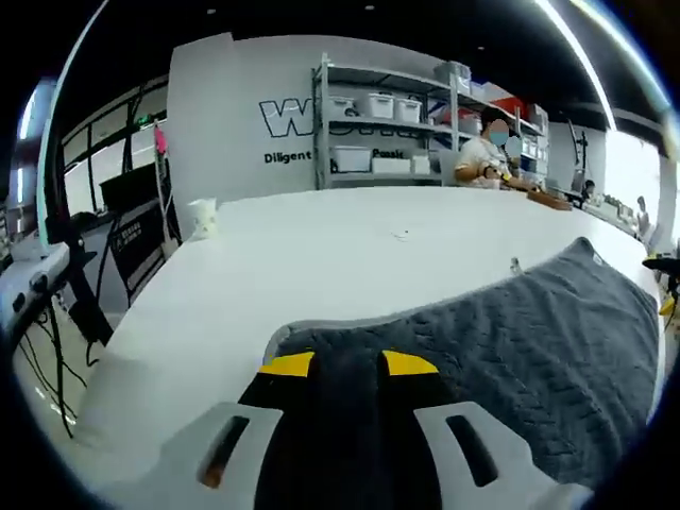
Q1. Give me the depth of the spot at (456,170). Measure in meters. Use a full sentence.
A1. In this image, the depth of the spot at (456,170) is roughly 1.45 meters.

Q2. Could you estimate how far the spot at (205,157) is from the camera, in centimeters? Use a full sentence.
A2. The distance between the lens and the spot at (205,157) is 193 centimeters.

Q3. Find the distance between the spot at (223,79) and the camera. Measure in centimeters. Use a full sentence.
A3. The range from the camera to the spot at (223,79) is 164 centimeters.

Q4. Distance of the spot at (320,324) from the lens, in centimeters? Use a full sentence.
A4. From the lens, the spot at (320,324) is about 20 centimeters away.

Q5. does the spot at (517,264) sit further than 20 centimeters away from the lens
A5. yes

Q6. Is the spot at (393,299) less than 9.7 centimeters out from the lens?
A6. no

